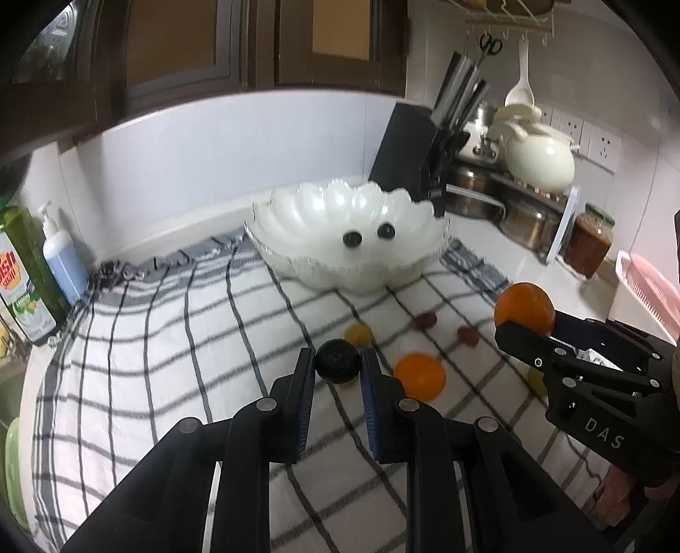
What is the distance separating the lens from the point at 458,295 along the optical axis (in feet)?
1.07

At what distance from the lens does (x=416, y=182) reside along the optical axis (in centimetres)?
41.6

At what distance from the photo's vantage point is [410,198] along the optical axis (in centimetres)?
43.9

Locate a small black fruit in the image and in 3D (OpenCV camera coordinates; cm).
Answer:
(338, 366), at (0.1, 3.6, 11.9)

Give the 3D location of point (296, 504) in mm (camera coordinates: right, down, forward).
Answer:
(-30, 158, 142)

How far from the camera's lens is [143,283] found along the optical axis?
0.33 metres

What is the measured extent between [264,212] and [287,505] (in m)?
0.37

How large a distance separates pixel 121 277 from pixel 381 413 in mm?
437

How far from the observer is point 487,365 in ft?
0.78

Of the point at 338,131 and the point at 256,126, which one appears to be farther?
the point at 338,131

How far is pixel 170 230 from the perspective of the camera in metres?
0.38

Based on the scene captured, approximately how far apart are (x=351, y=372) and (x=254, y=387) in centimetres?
13.9

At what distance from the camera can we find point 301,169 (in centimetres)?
47.5

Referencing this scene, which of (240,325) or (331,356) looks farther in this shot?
(240,325)

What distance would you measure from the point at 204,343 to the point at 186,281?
0.13 metres

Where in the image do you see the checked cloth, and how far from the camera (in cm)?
[170, 340], 25.5 cm

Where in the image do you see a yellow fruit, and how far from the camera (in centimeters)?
(358, 333), 25.3 centimeters

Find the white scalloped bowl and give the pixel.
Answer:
[306,255]

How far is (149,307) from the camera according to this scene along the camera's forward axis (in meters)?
0.29

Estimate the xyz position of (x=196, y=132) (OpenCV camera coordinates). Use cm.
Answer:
(-22.7, -25.3, 32.3)

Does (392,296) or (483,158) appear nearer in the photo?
(392,296)
